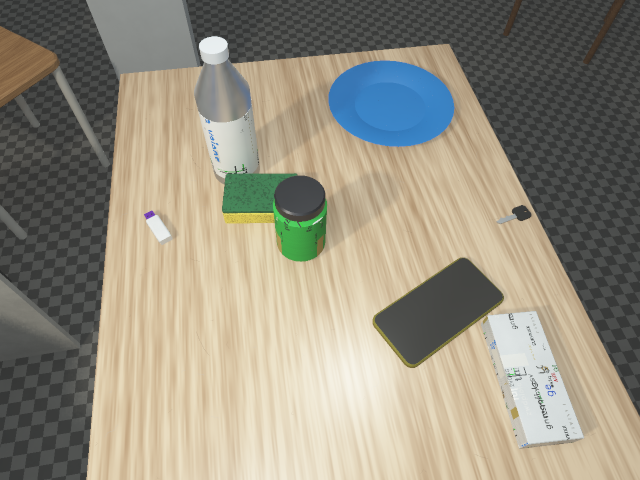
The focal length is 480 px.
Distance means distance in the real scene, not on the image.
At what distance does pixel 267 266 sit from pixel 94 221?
1.271 meters

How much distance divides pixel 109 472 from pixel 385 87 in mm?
641

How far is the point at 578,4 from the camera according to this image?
7.911 feet

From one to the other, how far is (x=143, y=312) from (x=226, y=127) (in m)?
0.237

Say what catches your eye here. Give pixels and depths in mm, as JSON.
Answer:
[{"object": "bottle", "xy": [225, 112], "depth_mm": 544}, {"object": "plate", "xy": [391, 103], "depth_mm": 747}]

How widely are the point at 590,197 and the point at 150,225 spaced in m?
1.656

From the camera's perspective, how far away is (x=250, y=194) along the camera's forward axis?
2.007 feet

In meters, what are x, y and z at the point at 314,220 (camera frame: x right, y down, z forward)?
(-0.006, -0.022, 0.525)

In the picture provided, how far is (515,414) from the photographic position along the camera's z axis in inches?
18.95

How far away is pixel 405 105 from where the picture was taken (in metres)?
0.745

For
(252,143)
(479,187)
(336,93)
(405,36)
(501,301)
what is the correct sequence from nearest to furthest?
(501,301), (252,143), (479,187), (336,93), (405,36)

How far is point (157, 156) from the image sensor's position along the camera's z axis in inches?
26.90

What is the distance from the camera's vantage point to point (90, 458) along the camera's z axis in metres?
0.468

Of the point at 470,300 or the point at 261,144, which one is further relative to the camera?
the point at 261,144

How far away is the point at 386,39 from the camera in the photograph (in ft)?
7.297

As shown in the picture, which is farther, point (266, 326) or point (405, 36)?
point (405, 36)

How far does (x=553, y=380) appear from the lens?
0.492m

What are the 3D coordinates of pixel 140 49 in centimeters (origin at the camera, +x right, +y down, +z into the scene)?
(-63.4, -67.2, 167.9)
